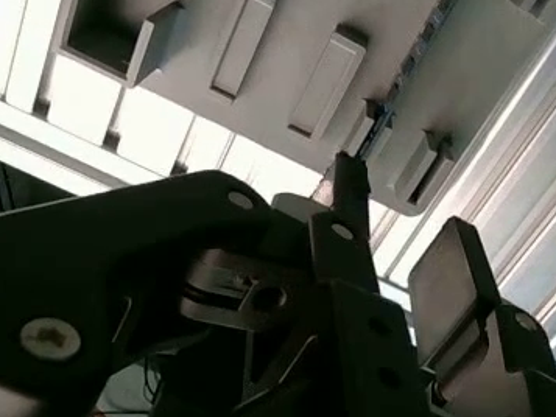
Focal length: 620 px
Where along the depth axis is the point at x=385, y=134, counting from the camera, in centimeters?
The camera is 30.6 centimeters from the point at x=385, y=134.
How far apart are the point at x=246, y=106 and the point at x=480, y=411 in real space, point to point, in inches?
roughly 9.8 inches
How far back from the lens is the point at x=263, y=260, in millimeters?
About 111 millimeters from the camera.
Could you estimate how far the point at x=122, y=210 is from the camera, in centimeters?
Somewhere near 10.0 centimeters.
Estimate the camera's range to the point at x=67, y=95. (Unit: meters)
Roughly 0.354 meters.
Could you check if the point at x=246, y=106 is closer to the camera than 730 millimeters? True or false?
true
